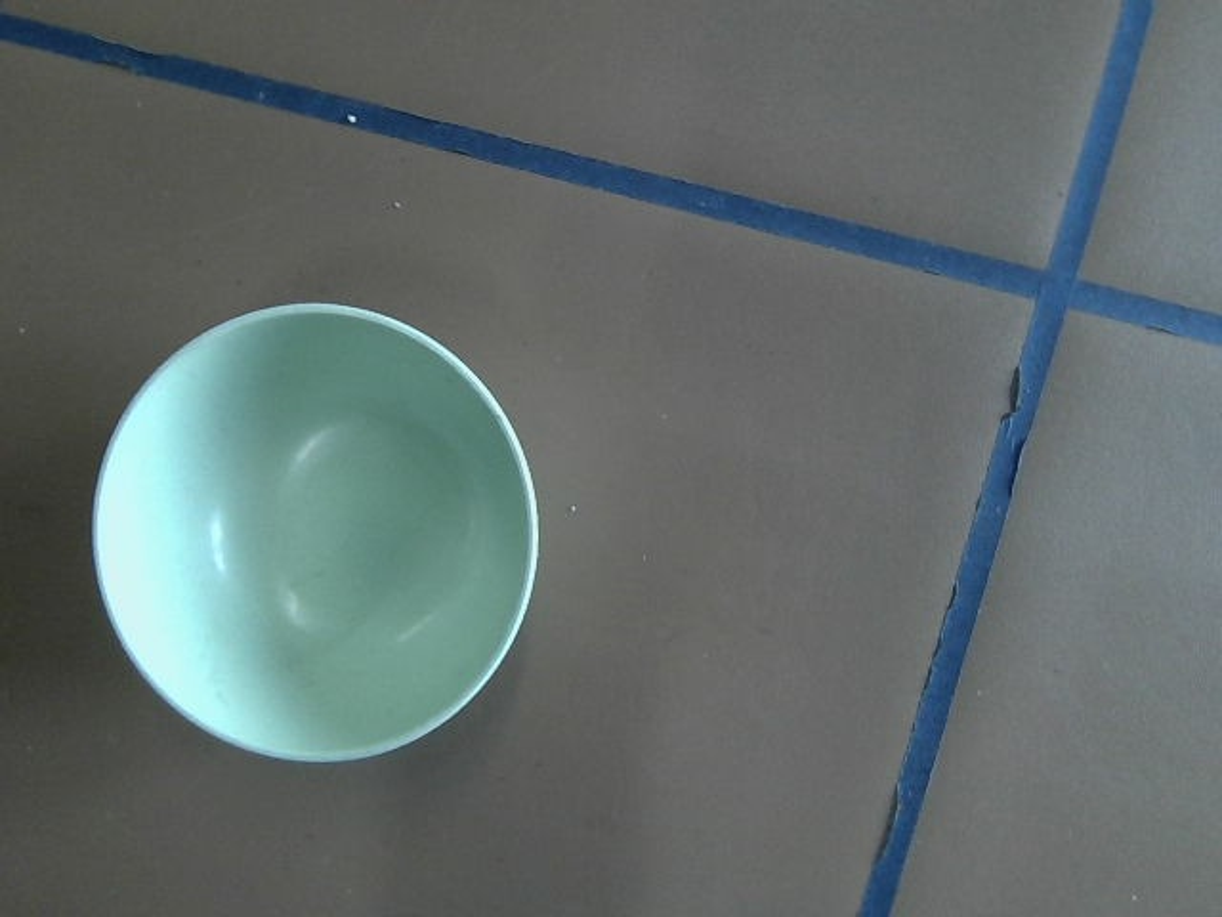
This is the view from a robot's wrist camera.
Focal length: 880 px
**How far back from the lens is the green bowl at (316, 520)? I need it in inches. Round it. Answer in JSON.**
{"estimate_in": 12}

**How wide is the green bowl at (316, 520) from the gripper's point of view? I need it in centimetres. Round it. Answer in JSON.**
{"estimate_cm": 13}

